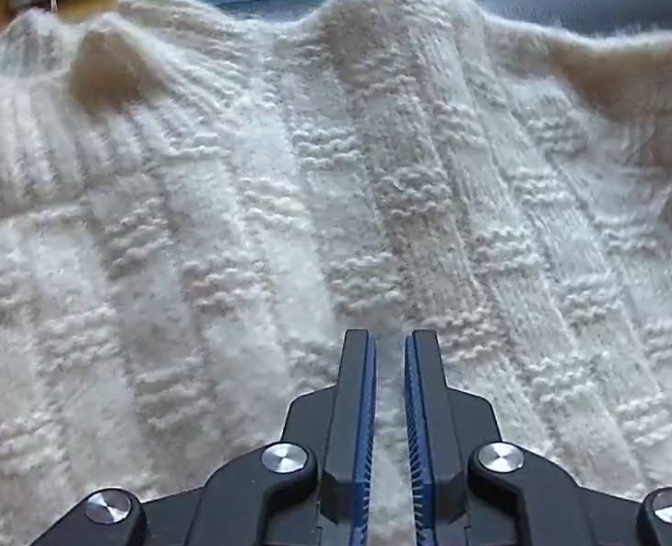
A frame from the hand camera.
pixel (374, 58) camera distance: 159 mm
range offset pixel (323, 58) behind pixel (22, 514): 66 mm
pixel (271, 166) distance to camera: 141 mm
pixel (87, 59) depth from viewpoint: 143 mm
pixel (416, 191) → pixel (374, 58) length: 47 mm
